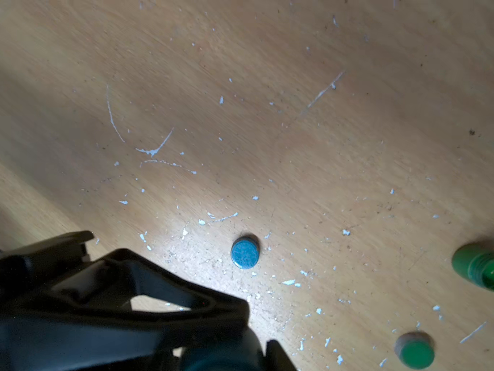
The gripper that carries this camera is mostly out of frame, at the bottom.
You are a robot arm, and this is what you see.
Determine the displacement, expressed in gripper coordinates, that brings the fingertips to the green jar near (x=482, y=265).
Move 23.8 cm to the right, 4.6 cm down and 11.4 cm forward.
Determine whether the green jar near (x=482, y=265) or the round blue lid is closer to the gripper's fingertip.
The closer one is the round blue lid.
